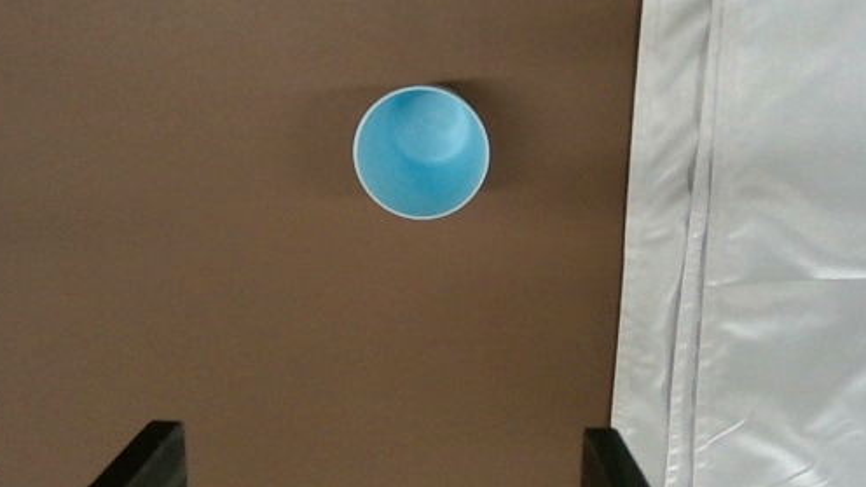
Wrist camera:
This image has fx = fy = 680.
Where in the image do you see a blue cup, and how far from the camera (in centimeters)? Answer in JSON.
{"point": [419, 152], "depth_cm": 46.3}
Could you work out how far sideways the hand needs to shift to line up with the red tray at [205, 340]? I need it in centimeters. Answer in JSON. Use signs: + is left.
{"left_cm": null}
